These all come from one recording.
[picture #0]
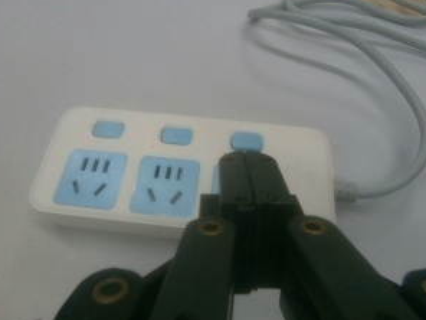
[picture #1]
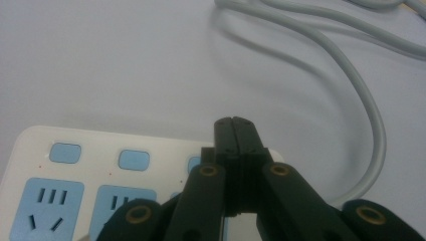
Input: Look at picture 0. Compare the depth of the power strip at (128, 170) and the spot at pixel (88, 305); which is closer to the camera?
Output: the spot at pixel (88, 305)
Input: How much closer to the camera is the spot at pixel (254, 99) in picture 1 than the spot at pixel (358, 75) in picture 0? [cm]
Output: 7.6 cm
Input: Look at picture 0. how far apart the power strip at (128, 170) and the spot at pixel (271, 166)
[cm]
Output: approx. 9.3 cm
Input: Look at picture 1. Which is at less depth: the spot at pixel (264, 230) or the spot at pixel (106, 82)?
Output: the spot at pixel (264, 230)
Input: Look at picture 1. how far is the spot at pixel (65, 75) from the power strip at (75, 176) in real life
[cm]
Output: approx. 9.4 cm
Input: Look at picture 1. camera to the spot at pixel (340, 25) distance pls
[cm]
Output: approx. 19.7 cm
